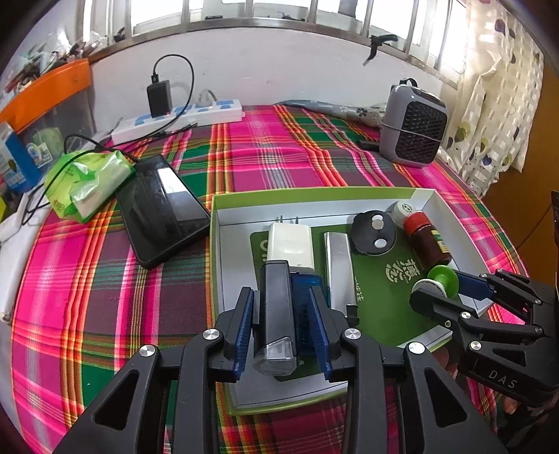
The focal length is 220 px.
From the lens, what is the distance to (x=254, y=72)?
0.369 meters

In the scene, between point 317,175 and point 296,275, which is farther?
point 317,175

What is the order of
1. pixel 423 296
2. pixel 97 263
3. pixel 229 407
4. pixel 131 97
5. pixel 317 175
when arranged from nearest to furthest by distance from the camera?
pixel 229 407 < pixel 423 296 < pixel 97 263 < pixel 317 175 < pixel 131 97

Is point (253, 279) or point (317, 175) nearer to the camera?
point (253, 279)

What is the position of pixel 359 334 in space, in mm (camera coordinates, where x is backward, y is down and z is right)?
(-76, 39, 32)

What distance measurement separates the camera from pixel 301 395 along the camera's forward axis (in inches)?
4.04

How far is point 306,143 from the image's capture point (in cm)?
30.3

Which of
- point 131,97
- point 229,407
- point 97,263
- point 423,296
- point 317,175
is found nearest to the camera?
point 229,407

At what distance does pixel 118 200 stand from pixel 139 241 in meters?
0.073

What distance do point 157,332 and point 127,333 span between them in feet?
0.085

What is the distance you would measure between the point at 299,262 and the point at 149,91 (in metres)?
0.377

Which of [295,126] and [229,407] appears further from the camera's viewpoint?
[295,126]

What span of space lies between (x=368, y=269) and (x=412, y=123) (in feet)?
0.768

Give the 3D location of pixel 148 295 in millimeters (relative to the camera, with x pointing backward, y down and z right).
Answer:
(-135, 43, -97)

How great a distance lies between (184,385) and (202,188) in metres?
0.192

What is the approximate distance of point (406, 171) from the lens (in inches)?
11.26

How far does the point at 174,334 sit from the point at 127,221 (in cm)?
11.8

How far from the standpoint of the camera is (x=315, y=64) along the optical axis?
37.0 cm

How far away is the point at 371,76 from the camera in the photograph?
39.4 cm

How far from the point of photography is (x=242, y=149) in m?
0.262

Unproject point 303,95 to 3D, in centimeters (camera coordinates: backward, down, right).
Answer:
(-42.7, -33.6, 5.9)

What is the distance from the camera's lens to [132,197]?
0.186 m

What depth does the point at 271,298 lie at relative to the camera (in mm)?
110
